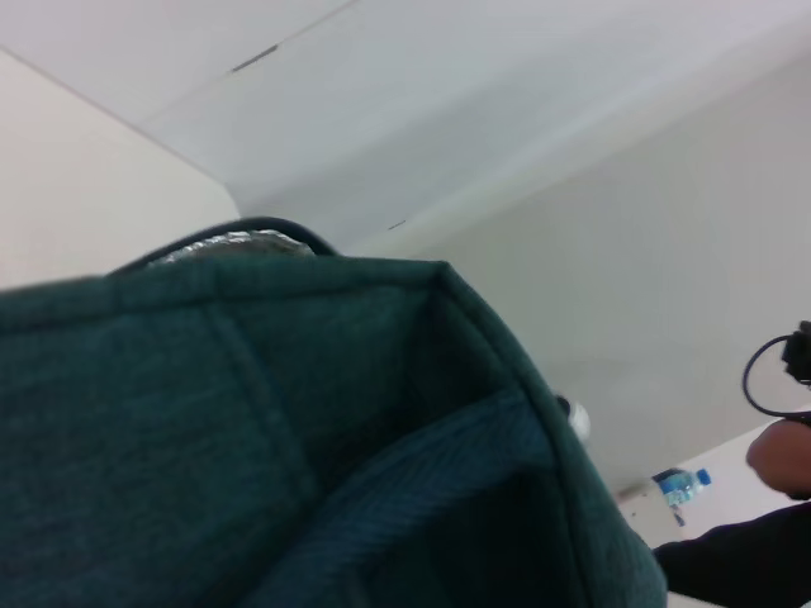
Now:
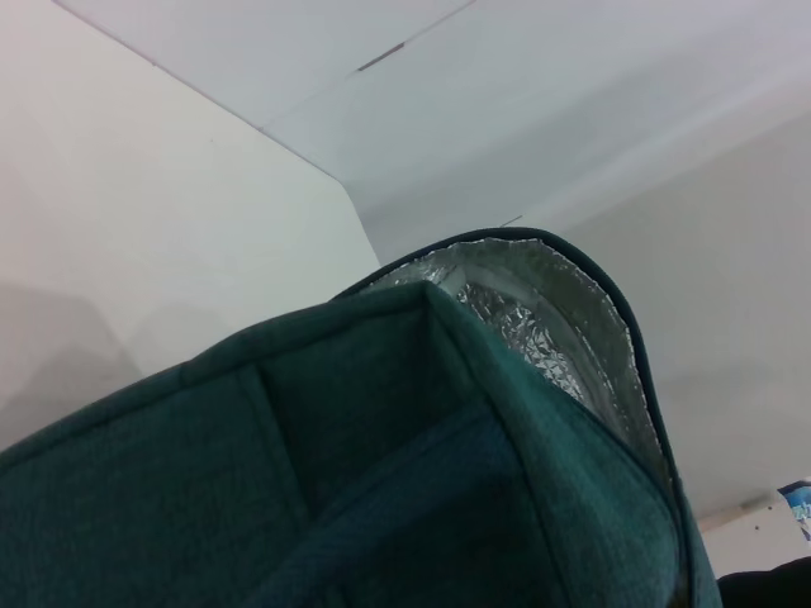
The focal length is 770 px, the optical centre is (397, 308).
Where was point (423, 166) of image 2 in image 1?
[307, 168]
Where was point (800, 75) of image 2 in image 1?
[661, 89]
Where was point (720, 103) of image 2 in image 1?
[589, 114]
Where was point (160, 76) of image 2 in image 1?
[25, 69]
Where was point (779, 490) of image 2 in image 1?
[654, 478]
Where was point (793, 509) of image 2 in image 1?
[667, 496]
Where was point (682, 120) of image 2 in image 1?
[555, 130]
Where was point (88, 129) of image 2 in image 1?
out of view
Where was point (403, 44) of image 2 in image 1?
[278, 46]
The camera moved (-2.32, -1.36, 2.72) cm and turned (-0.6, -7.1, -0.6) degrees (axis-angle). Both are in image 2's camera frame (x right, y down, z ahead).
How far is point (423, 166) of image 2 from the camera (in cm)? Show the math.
In image 1: (307, 168)
Lens distortion: small
With the camera's turn undone = (307, 168) rotated by (0.6, 7.1, 0.6) degrees = (404, 160)
Parallax in x = 404 - 423 = -19 px
Pixels from centre = 404 - 397 = 7 px
Depth = (focal length × move right - pixels from centre × move ahead) / parallax = (770 × (-2.32) - 7 × 2.72) / (-19) = (-1786.4 - 19.04) / (-19) = -1805.44 / (-19) = 95.0 cm
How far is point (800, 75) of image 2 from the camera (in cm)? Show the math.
In image 1: (661, 89)
Lens distortion: small
With the camera's turn undone = (661, 89) rotated by (0.6, 7.1, 0.6) degrees = (777, 72)
Parallax in x = 777 - 800 = -23 px
Pixels from centre = 777 - 397 = 380 px
Depth = (focal length × move right - pixels from centre × move ahead) / parallax = (770 × (-2.32) - 380 × 2.72) / (-23) = (-1786.4 - 1033.6) / (-23) = -2820 / (-23) = 122.6 cm
